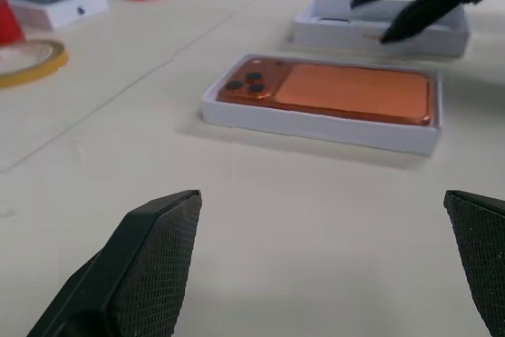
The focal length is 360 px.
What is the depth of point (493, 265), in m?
0.08
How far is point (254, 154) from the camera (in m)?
0.25
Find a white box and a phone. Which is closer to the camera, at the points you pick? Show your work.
White box: pixel (413, 139), depth ≈ 23.9 cm
Phone: pixel (257, 78), depth ≈ 28.6 cm
Comparison: 23.9 < 28.6
Closer to the camera: white box
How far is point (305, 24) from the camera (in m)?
0.39
